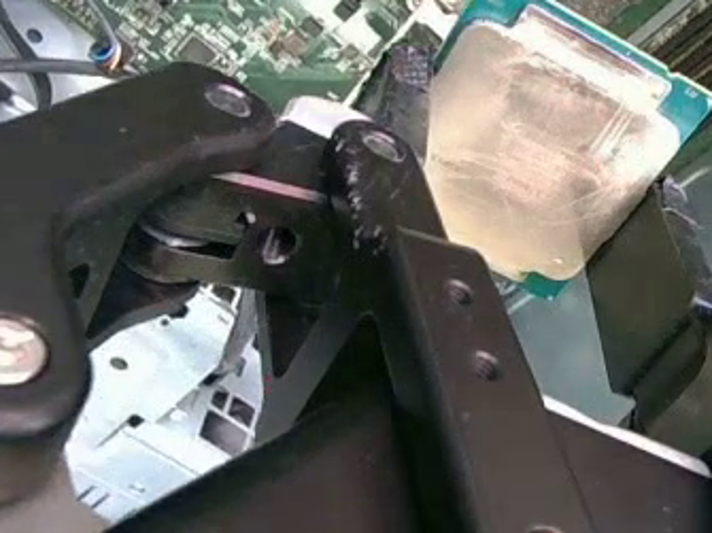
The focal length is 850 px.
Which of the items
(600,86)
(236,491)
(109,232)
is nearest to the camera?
(236,491)

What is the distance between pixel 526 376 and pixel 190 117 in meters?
0.048

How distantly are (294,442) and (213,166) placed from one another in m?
0.039

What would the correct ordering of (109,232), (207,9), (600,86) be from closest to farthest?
(109,232) → (600,86) → (207,9)

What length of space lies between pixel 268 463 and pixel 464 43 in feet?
0.272

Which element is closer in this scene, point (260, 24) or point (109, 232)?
point (109, 232)

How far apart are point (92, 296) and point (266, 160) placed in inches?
1.10

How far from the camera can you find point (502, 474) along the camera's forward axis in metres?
0.068

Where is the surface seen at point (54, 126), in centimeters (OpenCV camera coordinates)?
(-3.0, -1.4, 8.8)

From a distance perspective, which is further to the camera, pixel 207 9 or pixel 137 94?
pixel 207 9

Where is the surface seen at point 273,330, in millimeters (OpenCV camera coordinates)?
(-10, 8, 111)

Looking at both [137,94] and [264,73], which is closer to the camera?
[137,94]

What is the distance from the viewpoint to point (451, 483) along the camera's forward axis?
0.066 m

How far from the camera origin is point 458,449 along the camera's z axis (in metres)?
0.068

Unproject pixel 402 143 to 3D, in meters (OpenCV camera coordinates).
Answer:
(0.007, -0.017, 0.115)

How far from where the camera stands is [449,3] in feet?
0.932

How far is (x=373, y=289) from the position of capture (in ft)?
0.294

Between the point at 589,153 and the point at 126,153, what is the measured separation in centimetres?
8.0

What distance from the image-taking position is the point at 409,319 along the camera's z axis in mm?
81

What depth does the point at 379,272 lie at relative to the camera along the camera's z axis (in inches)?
3.52

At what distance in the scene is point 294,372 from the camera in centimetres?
10.3

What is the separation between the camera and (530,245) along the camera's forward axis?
0.152m

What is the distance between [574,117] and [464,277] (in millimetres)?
59
